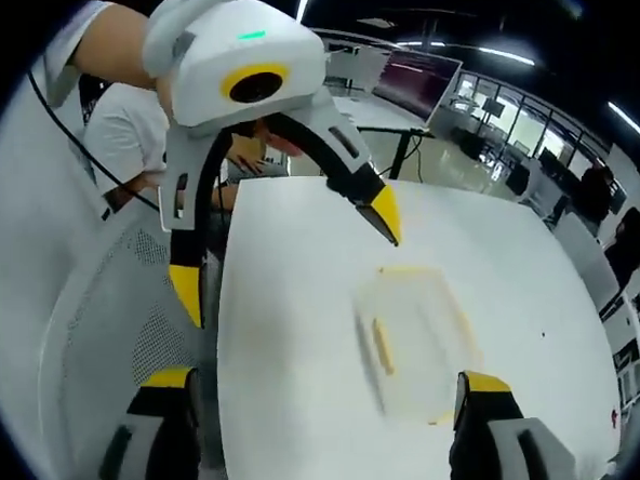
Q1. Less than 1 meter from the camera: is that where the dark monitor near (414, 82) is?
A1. yes

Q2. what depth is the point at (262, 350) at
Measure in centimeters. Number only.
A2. 24.4

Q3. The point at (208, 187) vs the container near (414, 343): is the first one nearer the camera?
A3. yes

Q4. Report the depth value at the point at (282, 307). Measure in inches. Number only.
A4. 11.4

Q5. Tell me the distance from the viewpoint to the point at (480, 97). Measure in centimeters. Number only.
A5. 309.4

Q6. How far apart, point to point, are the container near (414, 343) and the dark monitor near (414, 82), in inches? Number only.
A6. 27.3

